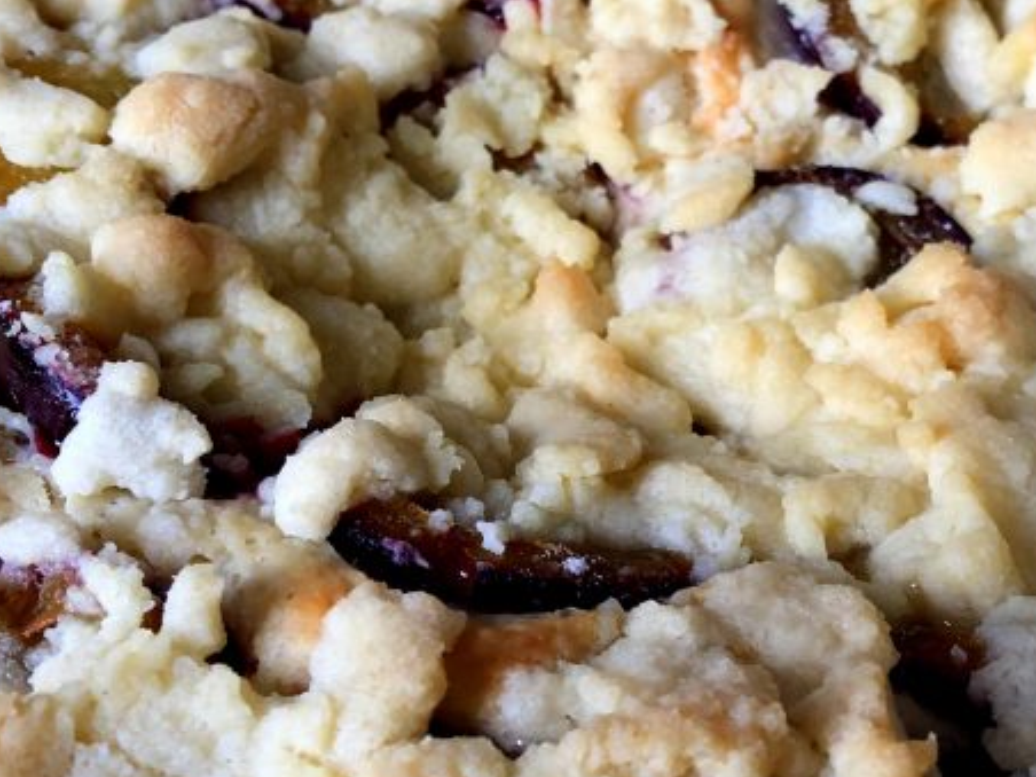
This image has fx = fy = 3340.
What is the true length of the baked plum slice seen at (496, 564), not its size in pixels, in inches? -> 1.6 in
